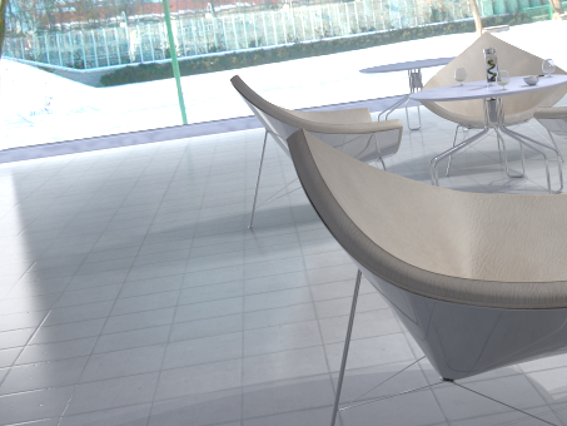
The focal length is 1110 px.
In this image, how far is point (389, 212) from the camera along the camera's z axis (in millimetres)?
2664

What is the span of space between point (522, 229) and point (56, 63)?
9688 mm

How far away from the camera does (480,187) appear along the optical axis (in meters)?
5.74

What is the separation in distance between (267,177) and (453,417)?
178 inches

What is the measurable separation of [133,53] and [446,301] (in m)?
10.1

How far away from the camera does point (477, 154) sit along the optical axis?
22.5 ft

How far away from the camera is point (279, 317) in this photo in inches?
152

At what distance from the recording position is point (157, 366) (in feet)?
11.6

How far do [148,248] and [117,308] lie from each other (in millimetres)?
1090

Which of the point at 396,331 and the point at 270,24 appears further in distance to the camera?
the point at 270,24

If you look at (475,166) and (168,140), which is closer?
(475,166)

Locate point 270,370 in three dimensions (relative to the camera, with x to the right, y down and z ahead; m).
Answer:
(-0.03, 0.46, 3.32)

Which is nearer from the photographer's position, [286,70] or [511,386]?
[511,386]

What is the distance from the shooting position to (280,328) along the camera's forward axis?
3.72 metres

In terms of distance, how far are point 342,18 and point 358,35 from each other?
26 cm

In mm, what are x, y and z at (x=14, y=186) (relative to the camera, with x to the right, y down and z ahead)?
(-2011, -213, 8561)

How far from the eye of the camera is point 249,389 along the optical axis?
3.18 metres

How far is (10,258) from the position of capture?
5656 millimetres

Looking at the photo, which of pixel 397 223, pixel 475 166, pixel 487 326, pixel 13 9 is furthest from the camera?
pixel 13 9

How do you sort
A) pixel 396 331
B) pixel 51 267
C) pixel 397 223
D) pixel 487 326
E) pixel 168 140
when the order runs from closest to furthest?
pixel 487 326, pixel 397 223, pixel 396 331, pixel 51 267, pixel 168 140

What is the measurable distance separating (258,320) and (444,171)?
111 inches

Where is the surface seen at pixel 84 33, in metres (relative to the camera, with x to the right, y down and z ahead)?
(-2.10, -1.90, 11.81)

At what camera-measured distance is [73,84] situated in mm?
11907
